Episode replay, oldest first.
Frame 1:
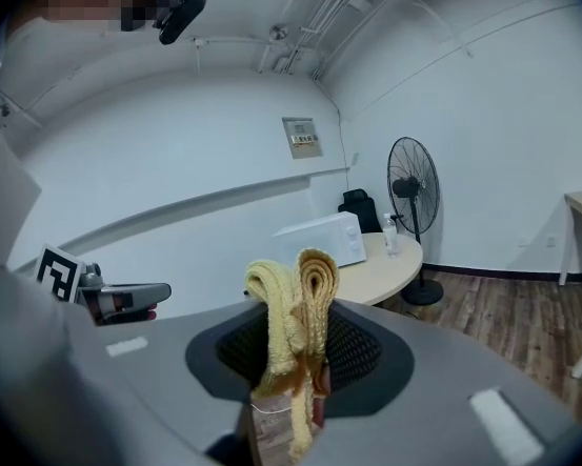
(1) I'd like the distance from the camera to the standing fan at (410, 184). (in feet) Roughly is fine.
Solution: about 3ft
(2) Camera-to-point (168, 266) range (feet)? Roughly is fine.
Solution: about 5ft
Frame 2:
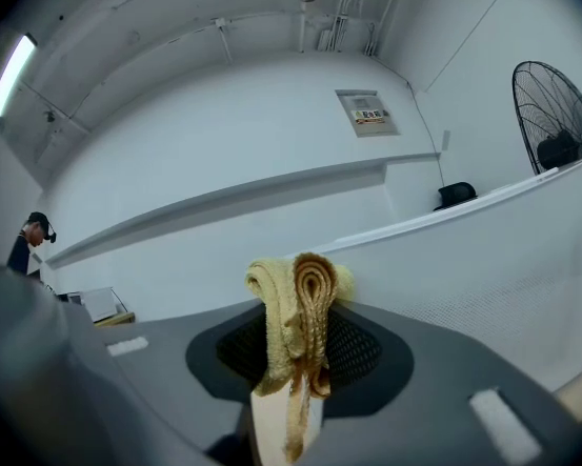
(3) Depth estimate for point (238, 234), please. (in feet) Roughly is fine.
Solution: about 4ft
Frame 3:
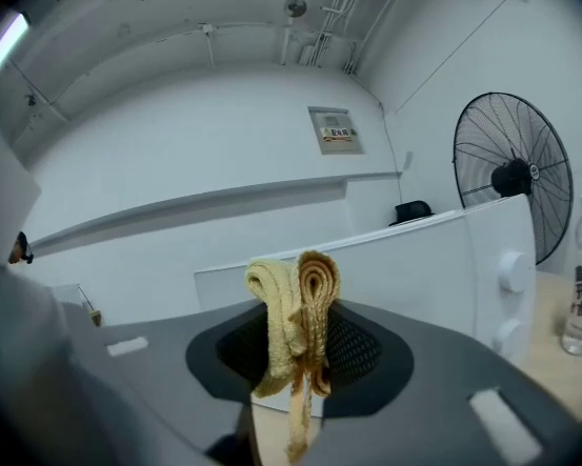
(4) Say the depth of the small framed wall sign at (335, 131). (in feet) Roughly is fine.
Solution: about 4ft
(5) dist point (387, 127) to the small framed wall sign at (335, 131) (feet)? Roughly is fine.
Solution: about 2ft
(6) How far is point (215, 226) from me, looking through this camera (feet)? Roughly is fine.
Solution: about 4ft
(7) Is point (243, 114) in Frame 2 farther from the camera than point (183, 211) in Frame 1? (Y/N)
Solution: N
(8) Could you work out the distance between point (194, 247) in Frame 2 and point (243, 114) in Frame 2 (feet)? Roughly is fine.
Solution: about 4ft
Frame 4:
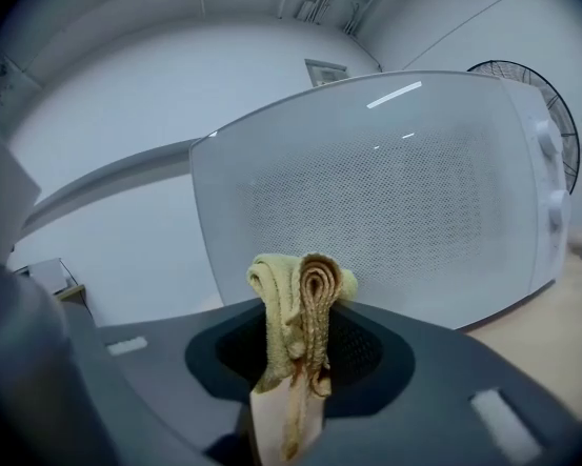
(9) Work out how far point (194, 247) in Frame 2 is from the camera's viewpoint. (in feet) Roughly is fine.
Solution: about 4ft
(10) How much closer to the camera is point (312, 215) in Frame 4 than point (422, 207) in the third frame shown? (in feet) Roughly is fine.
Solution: 3ft
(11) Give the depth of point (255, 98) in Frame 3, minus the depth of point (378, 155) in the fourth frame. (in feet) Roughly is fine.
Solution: 3ft
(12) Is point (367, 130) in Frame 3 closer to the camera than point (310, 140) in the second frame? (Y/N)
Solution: N
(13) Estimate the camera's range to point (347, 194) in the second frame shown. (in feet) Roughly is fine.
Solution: about 4ft
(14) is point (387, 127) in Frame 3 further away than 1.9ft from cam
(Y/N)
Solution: Y
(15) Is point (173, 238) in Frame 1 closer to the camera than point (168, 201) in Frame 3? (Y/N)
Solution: N
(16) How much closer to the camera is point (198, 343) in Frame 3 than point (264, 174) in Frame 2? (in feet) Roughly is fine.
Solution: 3ft
